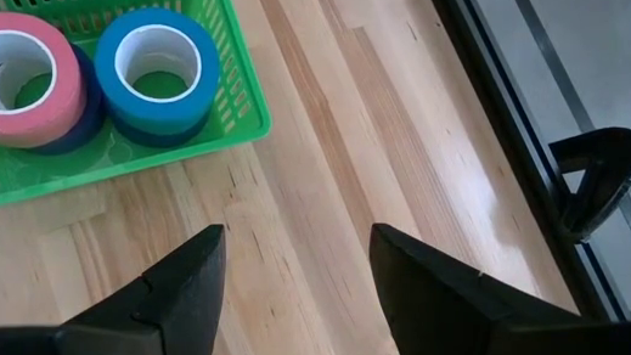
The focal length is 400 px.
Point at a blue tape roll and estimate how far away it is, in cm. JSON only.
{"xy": [155, 39], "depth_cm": 20.7}
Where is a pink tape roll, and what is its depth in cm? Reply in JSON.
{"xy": [11, 39], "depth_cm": 18.4}
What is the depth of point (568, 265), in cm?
28.0
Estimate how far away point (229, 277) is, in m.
0.23
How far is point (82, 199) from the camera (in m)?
0.22
